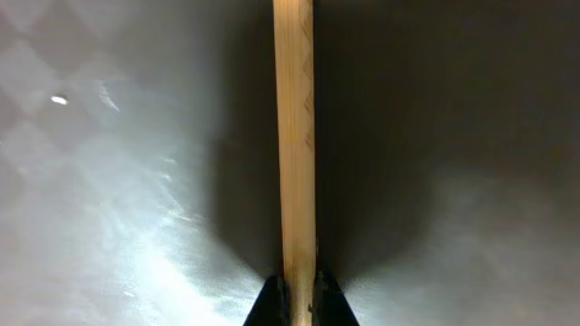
How much distance separates the camera from the chopstick at (294, 127), in mm? 85 mm.
Compute the depth of the point at (345, 3) in camera coordinates. Give it in mm. 78 mm.
Report the depth value at the point at (159, 147). Give it in mm. 90 mm.
